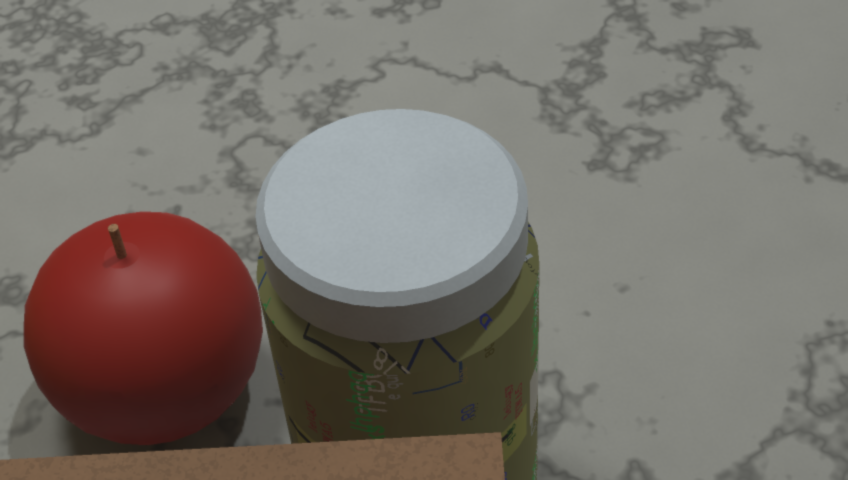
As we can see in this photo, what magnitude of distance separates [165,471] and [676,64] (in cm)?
29.1

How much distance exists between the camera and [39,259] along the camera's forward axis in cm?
43.1

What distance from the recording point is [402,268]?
270 mm

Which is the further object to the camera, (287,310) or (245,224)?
(245,224)

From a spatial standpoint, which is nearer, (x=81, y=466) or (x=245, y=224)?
(x=81, y=466)

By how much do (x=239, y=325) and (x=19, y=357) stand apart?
85 millimetres

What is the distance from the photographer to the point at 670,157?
446 millimetres

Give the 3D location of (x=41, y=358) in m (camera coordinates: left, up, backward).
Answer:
(0.096, -0.030, -0.352)

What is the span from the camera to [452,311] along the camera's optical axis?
27.2cm

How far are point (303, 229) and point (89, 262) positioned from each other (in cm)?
9.5

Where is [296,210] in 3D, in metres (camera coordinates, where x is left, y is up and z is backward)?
(0.026, 0.006, -0.282)

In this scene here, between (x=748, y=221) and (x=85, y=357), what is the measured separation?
0.201 m

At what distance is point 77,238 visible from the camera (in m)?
0.362

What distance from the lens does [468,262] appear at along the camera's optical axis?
0.270 meters

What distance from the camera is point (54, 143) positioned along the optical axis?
1.528ft

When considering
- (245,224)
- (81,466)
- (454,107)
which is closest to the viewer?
(81,466)

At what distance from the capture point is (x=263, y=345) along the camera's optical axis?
1.324ft

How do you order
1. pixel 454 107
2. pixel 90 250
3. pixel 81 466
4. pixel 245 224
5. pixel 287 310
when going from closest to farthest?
pixel 81 466 < pixel 287 310 < pixel 90 250 < pixel 245 224 < pixel 454 107

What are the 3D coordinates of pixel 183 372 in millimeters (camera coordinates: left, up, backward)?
(59, -33, -347)

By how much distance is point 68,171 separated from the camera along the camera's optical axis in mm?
456

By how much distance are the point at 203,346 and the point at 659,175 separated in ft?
0.540

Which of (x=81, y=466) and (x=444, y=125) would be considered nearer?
(x=81, y=466)

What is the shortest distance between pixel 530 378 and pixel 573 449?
7.1cm
